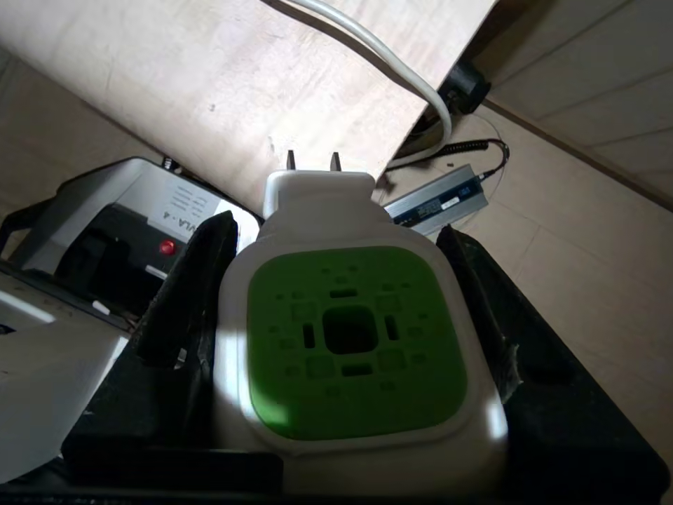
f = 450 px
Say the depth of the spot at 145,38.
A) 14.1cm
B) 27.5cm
B) 27.5cm
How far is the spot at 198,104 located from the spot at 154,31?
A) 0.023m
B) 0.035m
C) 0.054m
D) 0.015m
C) 0.054m
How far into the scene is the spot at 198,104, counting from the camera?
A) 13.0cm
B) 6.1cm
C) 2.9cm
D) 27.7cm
D) 27.7cm
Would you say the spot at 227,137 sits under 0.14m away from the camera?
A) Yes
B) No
B) No
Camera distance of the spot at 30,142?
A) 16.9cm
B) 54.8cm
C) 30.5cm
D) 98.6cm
D) 98.6cm
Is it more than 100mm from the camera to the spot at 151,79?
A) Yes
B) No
A) Yes
